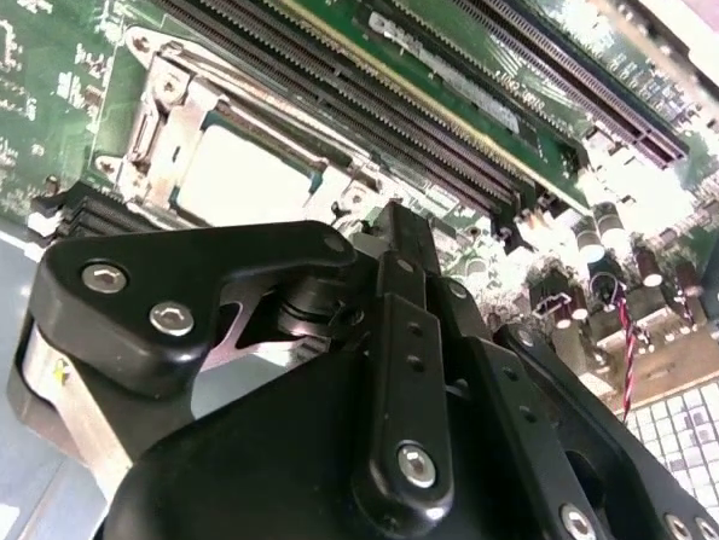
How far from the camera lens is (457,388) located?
9.4 centimetres

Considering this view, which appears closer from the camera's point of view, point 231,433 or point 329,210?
point 231,433

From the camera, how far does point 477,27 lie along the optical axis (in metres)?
0.126

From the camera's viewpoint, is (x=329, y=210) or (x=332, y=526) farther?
(x=329, y=210)

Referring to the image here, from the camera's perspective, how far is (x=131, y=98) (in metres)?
0.158

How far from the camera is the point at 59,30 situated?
145 mm

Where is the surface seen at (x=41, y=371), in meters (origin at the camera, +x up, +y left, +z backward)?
(-0.016, 0.050, -0.075)

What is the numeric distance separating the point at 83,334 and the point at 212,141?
0.335 ft

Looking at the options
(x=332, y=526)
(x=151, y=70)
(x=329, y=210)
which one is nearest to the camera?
(x=332, y=526)

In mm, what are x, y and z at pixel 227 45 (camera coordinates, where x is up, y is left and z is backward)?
(65, 38, -136)

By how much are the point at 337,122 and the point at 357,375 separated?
94 millimetres

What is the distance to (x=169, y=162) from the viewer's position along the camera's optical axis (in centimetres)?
16.6

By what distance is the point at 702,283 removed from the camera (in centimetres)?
17.3

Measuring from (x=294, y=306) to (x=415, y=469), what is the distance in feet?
0.179

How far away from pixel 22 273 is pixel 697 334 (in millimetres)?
271

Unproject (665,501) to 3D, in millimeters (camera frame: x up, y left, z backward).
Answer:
(-39, -51, -80)

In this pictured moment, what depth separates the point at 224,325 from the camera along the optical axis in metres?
0.096

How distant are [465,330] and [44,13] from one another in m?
0.153

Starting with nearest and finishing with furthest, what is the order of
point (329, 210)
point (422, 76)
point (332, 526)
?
point (332, 526) < point (422, 76) < point (329, 210)

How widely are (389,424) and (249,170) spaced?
0.386 feet

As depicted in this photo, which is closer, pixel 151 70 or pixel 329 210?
pixel 151 70

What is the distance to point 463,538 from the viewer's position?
0.209 feet

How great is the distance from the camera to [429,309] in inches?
4.58
